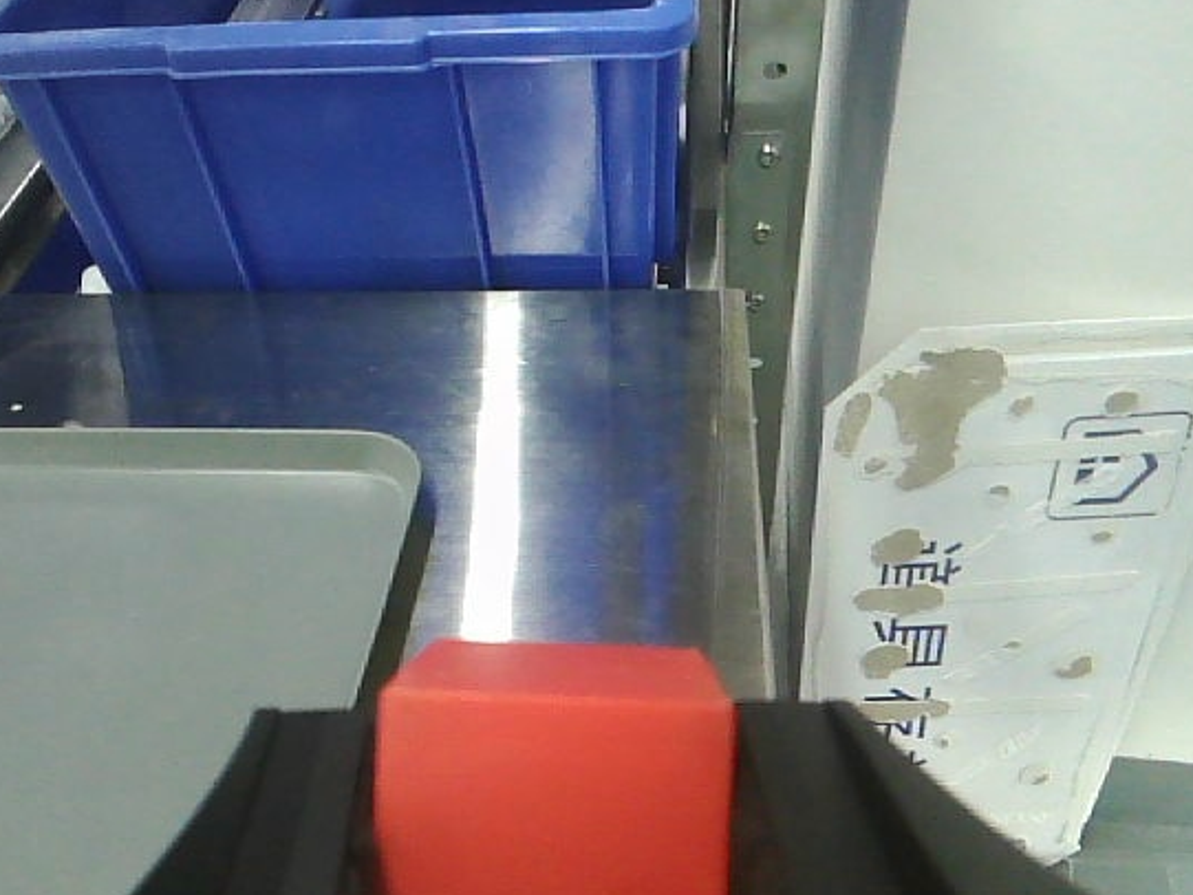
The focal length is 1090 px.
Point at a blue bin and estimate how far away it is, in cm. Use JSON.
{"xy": [413, 139], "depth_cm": 52.6}
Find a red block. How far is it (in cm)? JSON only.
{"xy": [552, 794], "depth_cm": 9.7}
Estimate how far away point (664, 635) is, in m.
0.38
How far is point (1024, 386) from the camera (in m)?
0.82
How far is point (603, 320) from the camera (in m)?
0.55
